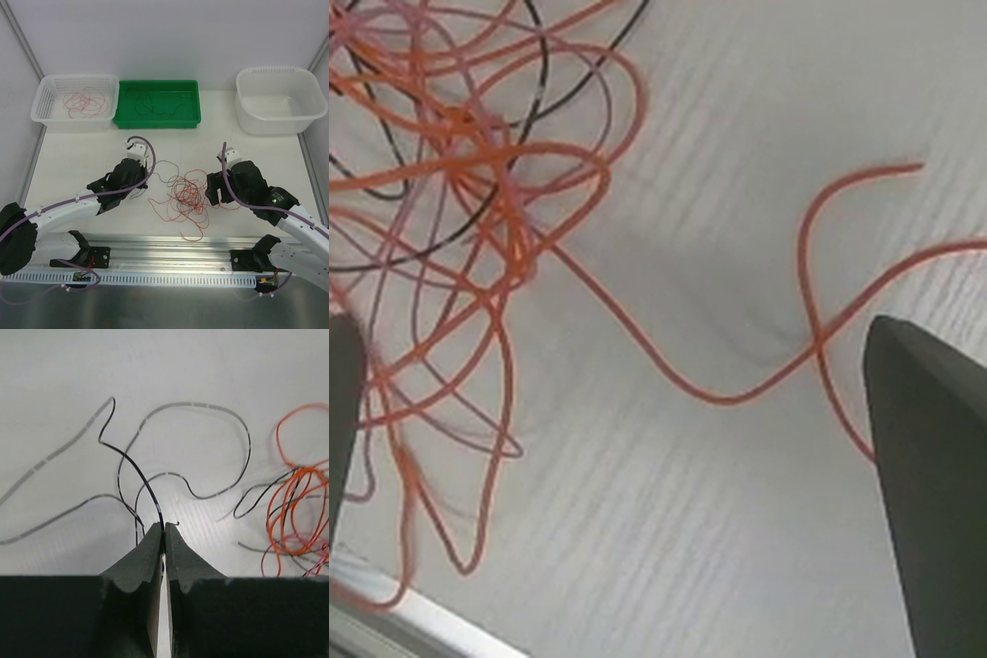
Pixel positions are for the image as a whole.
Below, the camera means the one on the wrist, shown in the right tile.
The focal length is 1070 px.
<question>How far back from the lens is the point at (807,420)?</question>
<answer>293 mm.</answer>
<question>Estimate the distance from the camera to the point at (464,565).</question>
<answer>306 mm.</answer>
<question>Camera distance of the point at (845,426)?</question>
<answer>292 mm.</answer>
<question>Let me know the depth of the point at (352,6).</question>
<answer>287 mm.</answer>
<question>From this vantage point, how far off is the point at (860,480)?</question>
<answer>294 mm.</answer>
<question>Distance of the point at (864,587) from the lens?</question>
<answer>299 mm.</answer>
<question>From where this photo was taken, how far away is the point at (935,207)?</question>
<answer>281 mm.</answer>
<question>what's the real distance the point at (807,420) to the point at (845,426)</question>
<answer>10 mm.</answer>
